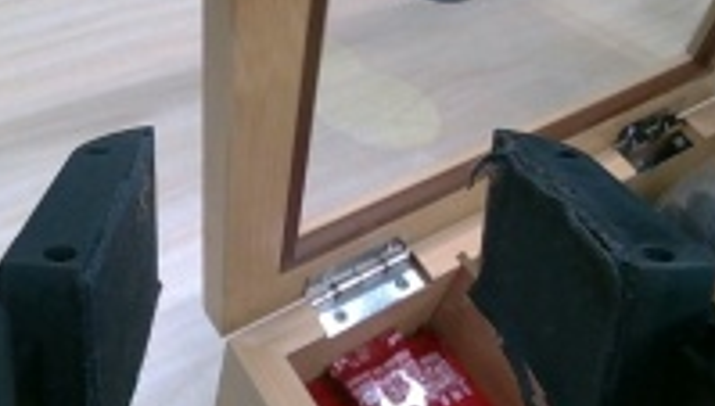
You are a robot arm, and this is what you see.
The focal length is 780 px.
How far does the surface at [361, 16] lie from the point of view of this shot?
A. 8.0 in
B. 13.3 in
A.
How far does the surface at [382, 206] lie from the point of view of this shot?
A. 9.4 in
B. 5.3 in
A.
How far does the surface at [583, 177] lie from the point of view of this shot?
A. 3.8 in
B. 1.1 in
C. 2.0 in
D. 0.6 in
A.
